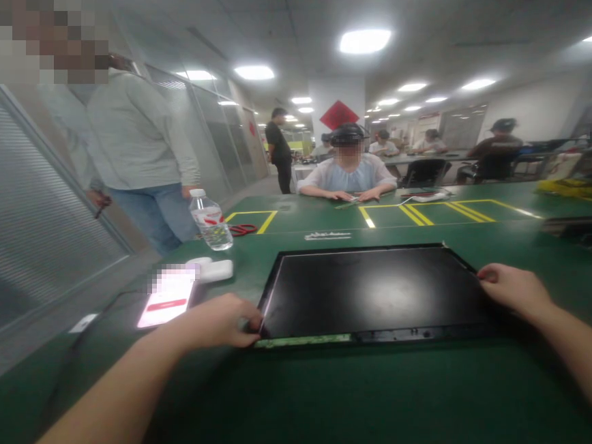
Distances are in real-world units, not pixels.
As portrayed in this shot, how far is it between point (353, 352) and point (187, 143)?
1279 millimetres

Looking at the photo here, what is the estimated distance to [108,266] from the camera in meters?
2.015

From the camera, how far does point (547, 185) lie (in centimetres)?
84.5

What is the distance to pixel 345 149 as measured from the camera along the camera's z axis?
3.775ft

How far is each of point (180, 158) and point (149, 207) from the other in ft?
1.264

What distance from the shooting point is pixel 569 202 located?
2.349 ft

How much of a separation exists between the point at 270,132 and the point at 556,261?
2858mm

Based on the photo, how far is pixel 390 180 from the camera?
1.120 metres

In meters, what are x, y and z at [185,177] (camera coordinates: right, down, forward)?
(-0.503, -0.275, 1.129)

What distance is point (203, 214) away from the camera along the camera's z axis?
1.954ft

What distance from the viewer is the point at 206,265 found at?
52.7 cm

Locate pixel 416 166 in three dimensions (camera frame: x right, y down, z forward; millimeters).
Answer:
(1294, -788, 2122)

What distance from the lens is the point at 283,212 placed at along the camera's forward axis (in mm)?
964

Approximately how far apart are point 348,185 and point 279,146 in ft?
6.260

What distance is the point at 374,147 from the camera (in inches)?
144.90

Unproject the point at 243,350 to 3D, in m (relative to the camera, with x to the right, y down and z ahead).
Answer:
(-0.071, 0.241, 0.314)

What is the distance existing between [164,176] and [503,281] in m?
1.307
